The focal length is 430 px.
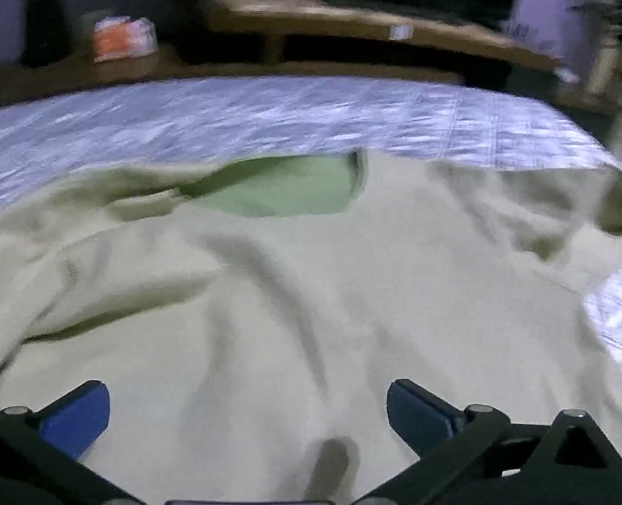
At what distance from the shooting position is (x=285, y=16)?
0.900m

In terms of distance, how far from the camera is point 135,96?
17.52 inches

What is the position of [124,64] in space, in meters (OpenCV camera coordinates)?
(-0.428, -0.461, 0.916)

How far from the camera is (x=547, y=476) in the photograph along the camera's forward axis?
64 millimetres

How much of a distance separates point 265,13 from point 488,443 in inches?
39.25

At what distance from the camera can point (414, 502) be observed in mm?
63

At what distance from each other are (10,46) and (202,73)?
65.8cm

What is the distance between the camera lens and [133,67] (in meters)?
0.900

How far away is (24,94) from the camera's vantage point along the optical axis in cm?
77.3

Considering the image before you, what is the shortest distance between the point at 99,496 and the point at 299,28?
40.74 inches

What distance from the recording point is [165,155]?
0.351 metres

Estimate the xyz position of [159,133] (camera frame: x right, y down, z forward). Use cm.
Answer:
(-13.8, -11.3, 38.3)

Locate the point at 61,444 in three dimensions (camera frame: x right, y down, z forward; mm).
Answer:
(-63, 49, 92)

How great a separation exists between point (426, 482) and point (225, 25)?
0.997m

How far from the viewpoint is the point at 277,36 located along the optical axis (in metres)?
0.937

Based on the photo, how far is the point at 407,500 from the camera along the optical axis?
63mm

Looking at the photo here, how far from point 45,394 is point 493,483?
0.177m
